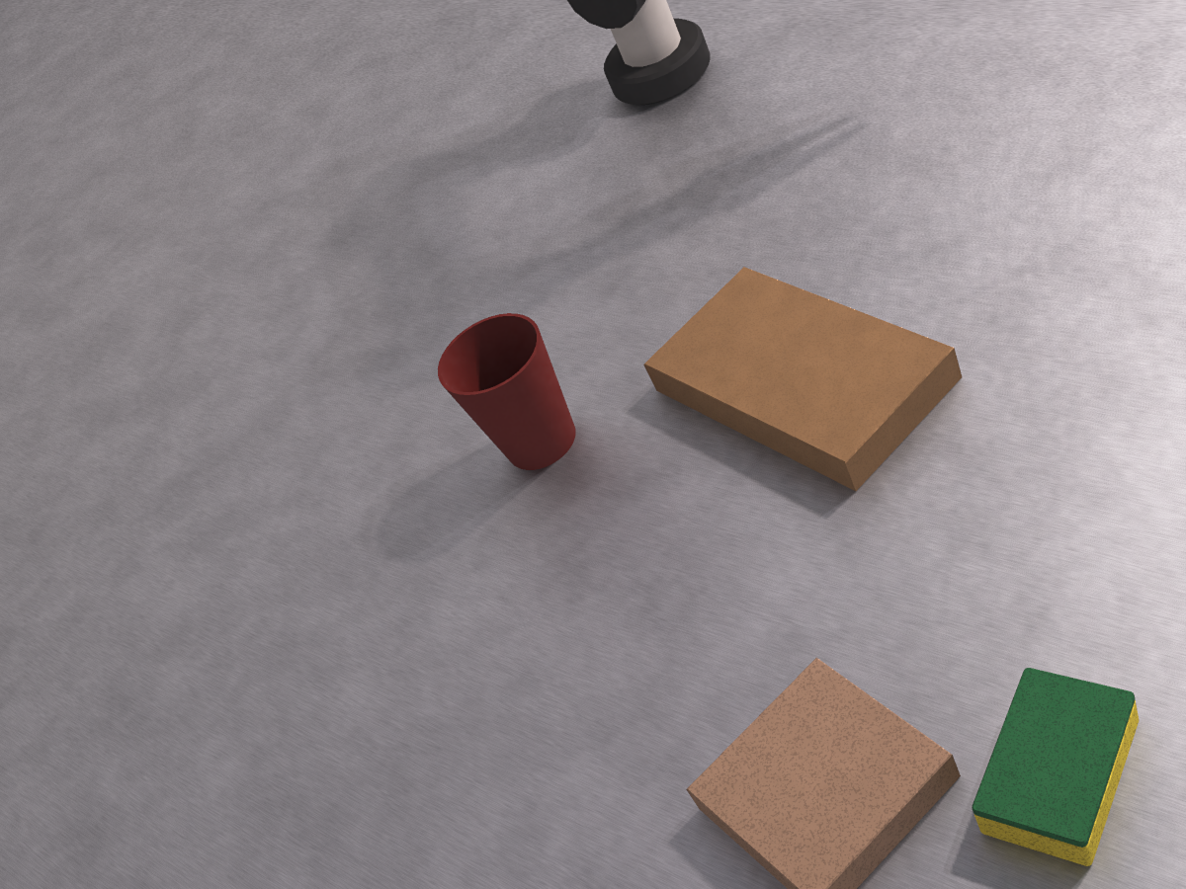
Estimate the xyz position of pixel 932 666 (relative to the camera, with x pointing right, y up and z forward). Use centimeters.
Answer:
(22.2, -14.5, 89.4)

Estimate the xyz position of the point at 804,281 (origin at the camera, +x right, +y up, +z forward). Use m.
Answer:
(0.185, 0.142, 1.191)

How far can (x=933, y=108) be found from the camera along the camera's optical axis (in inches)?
50.58

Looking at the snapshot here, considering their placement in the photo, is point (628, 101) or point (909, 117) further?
point (628, 101)

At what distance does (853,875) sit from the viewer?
0.805 m

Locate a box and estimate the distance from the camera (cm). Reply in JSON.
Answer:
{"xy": [804, 374], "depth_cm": 106.6}

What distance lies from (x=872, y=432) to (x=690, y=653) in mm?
209

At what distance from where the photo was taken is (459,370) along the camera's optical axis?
44.87 inches

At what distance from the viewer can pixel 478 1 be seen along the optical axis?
179.4 centimetres

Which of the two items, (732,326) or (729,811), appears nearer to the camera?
(729,811)

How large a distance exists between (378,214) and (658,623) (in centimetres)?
71.8

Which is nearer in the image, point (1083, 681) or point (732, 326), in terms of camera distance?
point (1083, 681)

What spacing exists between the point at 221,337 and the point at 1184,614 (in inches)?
40.19

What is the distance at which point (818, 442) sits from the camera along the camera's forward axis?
1.014m

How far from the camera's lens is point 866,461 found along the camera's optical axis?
1008 mm

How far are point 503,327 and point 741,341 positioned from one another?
198 millimetres

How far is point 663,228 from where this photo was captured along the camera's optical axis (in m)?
1.317

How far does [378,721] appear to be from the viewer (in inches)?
40.94
